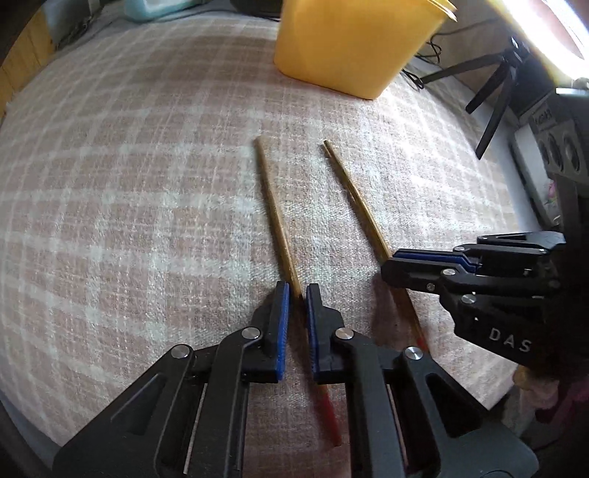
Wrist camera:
Estimate the camera's range to point (427, 155).
19.6 cm.

Let me know the depth of the yellow plastic tub at pixel (353, 44).
13.2 cm.

Guess how far the pink-and-white checked woven tablecloth at pixel (147, 221) is from the lens.
11.6 cm.

what depth is point (225, 68) at
16.7 cm.

Estimate, in the real 3D scene, the distance from the pink-and-white checked woven tablecloth at pixel (147, 221) to point (225, 68).
15.9 cm.

checking depth order, point (150, 362) or point (441, 209) nearer the camera?
Point (150, 362).

Please tell me the depth of point (222, 294) as seen from the camera.
11.6 cm.

